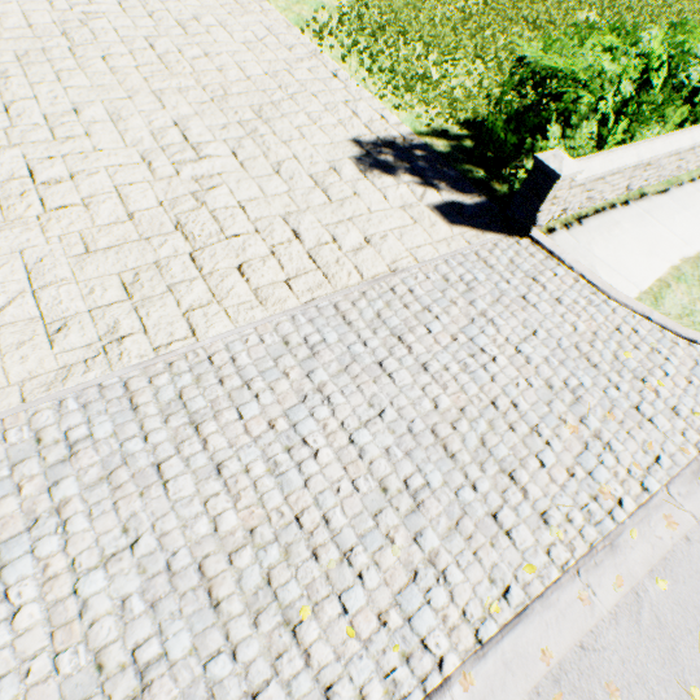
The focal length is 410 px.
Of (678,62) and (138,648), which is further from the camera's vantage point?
(678,62)

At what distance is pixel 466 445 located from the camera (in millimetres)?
3657

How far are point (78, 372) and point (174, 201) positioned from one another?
2446 mm

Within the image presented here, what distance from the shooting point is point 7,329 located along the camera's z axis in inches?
145

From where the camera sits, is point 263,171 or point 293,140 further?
point 293,140

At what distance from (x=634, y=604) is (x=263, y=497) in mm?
2980

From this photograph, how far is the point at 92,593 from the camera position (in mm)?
2618

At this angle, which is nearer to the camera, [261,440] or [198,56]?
[261,440]

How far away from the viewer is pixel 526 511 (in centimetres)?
342

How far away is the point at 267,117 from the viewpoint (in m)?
6.45

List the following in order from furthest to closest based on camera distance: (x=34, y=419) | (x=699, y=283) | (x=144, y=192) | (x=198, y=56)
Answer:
(x=198, y=56)
(x=699, y=283)
(x=144, y=192)
(x=34, y=419)

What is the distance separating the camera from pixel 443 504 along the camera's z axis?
3318 millimetres

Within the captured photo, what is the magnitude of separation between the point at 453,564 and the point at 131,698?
2.21 m

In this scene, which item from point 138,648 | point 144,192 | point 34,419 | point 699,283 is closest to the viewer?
point 138,648

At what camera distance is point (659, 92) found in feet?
20.7

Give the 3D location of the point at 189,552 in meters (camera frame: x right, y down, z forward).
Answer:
(-1.11, 1.41, 2.83)

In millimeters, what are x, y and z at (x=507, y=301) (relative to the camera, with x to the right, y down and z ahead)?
(1845, -557, 4873)

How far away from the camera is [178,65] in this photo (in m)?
6.92

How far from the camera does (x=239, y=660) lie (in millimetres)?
2526

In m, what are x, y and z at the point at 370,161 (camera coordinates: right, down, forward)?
(0.30, -2.76, 6.20)

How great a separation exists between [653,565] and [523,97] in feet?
17.0

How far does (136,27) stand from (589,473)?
31.8 feet

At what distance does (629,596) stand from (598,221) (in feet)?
16.4
